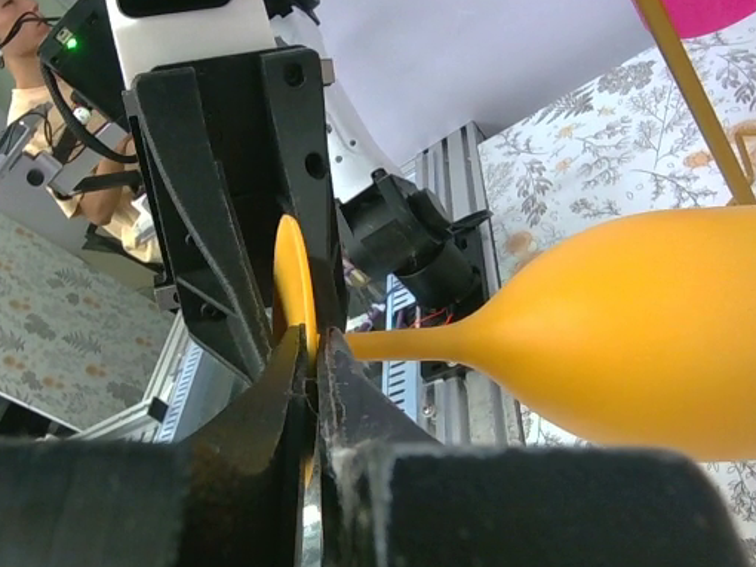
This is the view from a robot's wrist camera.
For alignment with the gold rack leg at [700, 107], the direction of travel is right.
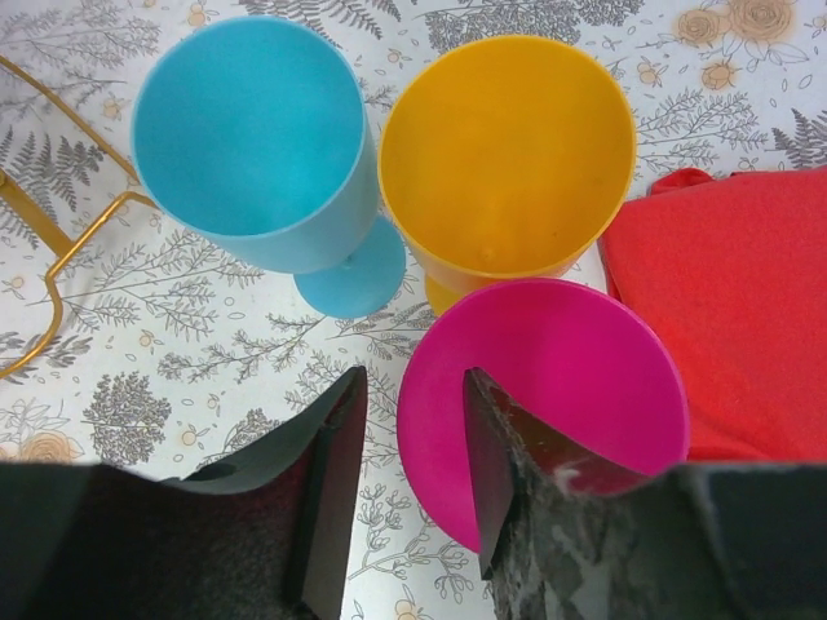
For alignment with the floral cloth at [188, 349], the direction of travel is left.
